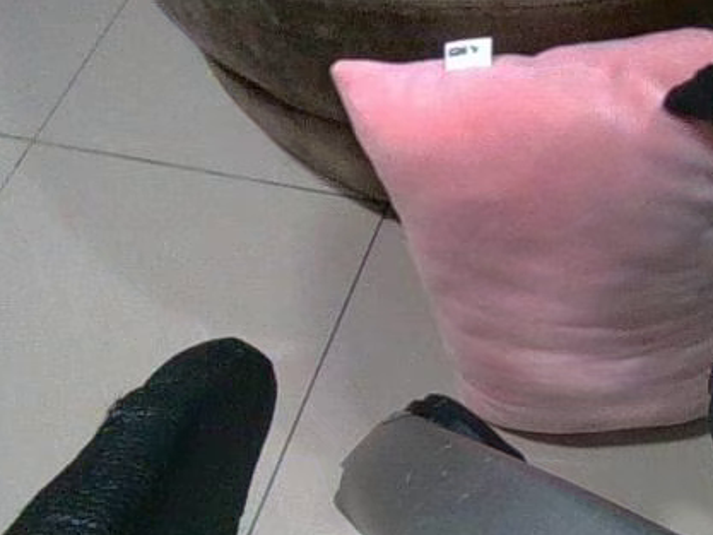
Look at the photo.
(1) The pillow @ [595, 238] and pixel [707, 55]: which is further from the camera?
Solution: the pillow @ [595, 238]
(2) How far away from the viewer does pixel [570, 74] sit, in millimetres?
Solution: 390 mm
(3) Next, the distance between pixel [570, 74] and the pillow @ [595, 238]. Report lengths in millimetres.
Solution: 102 mm
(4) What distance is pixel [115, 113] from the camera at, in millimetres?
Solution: 1026 mm
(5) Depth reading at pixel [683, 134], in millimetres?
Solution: 377 mm
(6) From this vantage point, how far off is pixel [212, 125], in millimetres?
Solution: 962 mm
